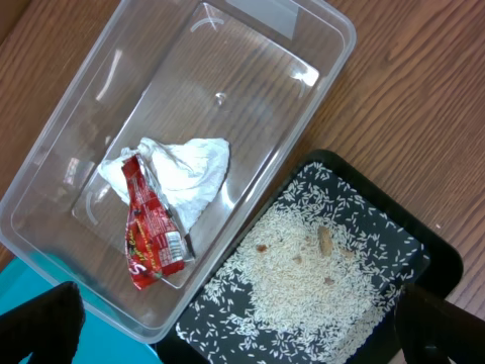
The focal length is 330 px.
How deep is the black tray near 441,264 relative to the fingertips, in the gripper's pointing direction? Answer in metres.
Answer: 0.194 metres
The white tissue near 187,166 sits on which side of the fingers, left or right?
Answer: left
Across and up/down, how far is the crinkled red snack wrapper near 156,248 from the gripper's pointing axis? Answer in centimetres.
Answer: 8.7 centimetres left, then 13.5 centimetres down
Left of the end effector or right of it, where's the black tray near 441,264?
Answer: right
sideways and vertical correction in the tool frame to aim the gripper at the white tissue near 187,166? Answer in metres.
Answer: 0.055 metres left, then 0.059 metres down
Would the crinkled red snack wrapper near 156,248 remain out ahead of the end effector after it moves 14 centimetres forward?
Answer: yes
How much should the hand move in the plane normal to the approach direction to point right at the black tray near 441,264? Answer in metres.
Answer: 0.204 metres right, then 0.142 metres down
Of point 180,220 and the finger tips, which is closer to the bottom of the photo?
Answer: the finger tips
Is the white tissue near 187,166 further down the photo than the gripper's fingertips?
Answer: no
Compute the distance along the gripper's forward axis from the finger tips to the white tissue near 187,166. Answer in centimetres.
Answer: 25.0 centimetres
